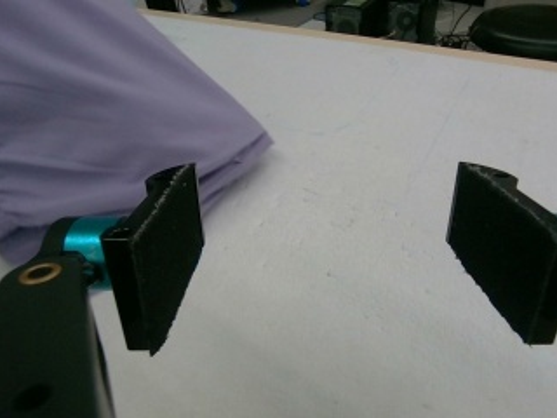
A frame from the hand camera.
From the camera, how far is the cloth at 58,112 in cm?
Around 23.6 centimetres.
camera to pixel 547,248 distance pls
Use cm.
Roughly 7.1 centimetres from the viewpoint.
the depth at pixel 195,274 in cm?
The depth is 22.5 centimetres.
